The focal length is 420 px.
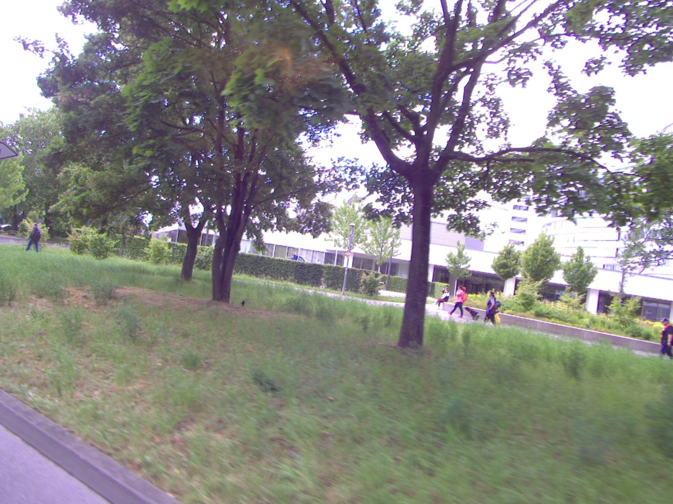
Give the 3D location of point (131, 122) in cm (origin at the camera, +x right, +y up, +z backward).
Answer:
(-335, 204, -687)

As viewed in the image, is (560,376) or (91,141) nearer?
(560,376)

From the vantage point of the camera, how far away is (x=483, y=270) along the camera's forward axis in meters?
48.9

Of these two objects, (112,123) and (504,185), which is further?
(504,185)

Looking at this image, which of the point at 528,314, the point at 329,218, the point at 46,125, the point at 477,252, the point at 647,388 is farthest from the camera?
the point at 477,252

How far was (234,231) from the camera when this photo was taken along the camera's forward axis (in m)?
10.4

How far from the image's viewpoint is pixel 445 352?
7737mm

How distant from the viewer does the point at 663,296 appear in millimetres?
47728

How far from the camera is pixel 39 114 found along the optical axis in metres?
39.0

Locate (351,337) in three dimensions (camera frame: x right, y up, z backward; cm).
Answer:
(29, -158, -796)

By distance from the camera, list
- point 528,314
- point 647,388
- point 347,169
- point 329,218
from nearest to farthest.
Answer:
point 647,388, point 347,169, point 329,218, point 528,314

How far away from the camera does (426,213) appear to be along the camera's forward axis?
757 centimetres

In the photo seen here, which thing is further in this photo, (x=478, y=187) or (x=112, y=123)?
(x=478, y=187)

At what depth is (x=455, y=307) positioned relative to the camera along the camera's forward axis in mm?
20625

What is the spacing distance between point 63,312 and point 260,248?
35.6ft

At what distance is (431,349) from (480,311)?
590 inches

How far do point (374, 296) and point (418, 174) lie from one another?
56.2 feet

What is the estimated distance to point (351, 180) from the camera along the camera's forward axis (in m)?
11.4

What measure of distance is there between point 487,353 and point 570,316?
15182 millimetres

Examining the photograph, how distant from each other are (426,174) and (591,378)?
4.58m

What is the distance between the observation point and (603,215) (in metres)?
5.81

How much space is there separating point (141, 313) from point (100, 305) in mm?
1052

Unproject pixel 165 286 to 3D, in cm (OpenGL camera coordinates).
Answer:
(-557, -107, -1352)
